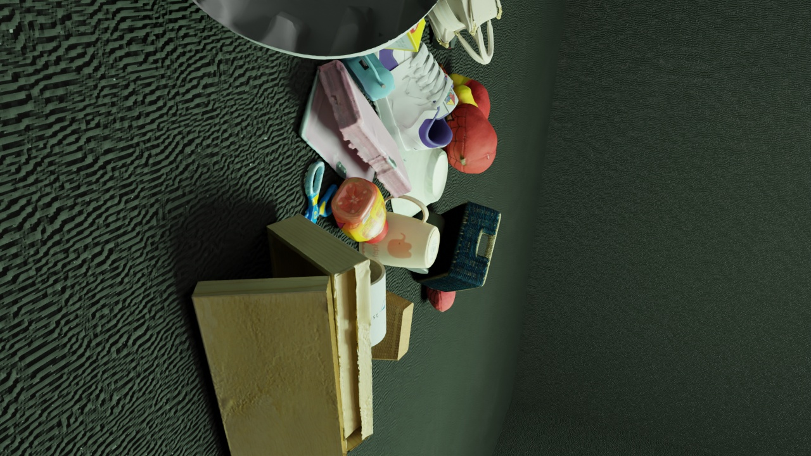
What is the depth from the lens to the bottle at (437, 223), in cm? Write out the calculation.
Opposite edges: (430, 210), (424, 271)
Actual size across the view: about 11.3 cm
Size in the image = sqrt((430 - 424)^2 + (271 - 210)^2) = 61 px
Focal length: about 580 px
Distance from the camera = focal length * actual size / size in the image = 580 * 11.3 / 61 = 107.4 cm
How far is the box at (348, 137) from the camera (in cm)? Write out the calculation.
Opposite edges: (318, 68), (403, 195)
Actual size across the view: about 19.7 cm
Size in the image = sqrt((403 - 318)^2 + (195 - 68)^2) = 153 px
Distance from the camera = focal length * actual size / size in the image = 580 * 19.7 / 153 = 74.7 cm
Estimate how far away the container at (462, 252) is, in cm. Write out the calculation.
Opposite edges: (474, 202), (443, 291)
Actual size across the view: about 17.9 cm
Size in the image = sqrt((474 - 443)^2 + (291 - 202)^2) = 94 px
Distance from the camera = focal length * actual size / size in the image = 580 * 17.9 / 94 = 110.4 cm
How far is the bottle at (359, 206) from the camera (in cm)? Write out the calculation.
Opposite edges: (358, 177), (358, 242)
Actual size across the view: about 8.7 cm
Size in the image = 242 - 177 = 65 px
Distance from the camera = focal length * actual size / size in the image = 580 * 8.7 / 65 = 77.6 cm
